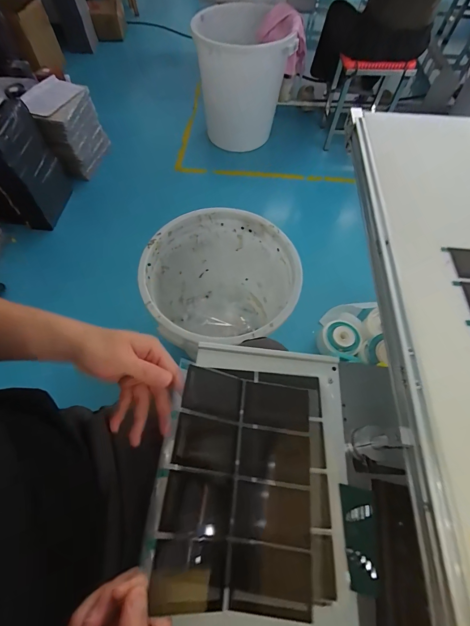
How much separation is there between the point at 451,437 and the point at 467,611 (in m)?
0.131

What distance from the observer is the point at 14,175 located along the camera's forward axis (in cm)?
117.2

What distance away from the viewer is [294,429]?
40.6 cm

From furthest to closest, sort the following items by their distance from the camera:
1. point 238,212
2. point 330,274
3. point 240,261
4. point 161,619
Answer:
1. point 330,274
2. point 240,261
3. point 238,212
4. point 161,619

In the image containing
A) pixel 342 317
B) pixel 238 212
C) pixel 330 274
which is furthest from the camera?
pixel 330 274

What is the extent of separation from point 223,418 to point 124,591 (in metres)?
0.173

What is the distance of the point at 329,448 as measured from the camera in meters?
0.454

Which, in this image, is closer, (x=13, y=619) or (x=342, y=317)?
(x=13, y=619)

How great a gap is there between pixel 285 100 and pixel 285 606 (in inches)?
89.77

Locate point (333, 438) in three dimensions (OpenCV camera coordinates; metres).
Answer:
(0.140, 0.178, 0.468)

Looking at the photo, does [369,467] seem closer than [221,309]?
Yes

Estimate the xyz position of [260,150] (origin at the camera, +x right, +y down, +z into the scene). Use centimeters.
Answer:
(16.6, -110.7, 191.7)

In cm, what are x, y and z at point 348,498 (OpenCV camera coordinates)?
(14.6, 23.7, 43.2)

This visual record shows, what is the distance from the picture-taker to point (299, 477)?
385 mm

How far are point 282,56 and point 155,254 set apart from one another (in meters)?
1.233

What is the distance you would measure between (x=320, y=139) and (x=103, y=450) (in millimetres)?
2101

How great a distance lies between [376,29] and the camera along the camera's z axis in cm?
138.2

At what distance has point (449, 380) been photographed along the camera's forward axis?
14.32 inches

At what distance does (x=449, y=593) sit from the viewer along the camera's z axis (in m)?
0.296

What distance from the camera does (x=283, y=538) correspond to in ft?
1.190

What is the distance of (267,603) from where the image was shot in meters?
0.340

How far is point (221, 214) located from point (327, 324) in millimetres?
603
